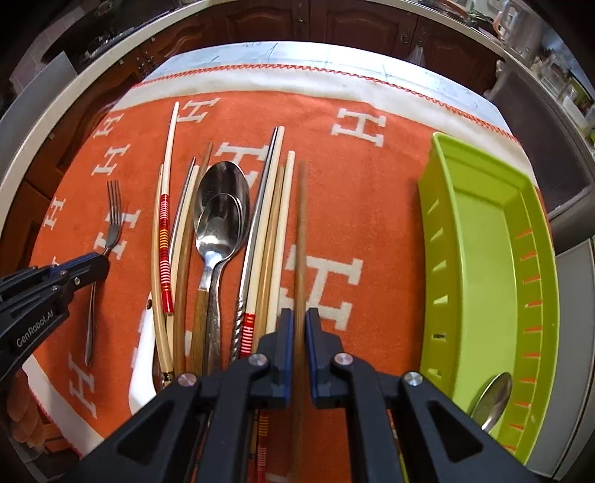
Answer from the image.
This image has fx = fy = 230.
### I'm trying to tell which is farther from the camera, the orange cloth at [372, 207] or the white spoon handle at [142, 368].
That's the orange cloth.

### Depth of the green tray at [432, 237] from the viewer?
About 5.1 inches from the camera.

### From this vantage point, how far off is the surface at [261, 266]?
Somewhere near 5.3 inches.

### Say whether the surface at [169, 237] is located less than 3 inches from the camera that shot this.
No

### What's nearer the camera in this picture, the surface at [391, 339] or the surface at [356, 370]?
The closer one is the surface at [356, 370].

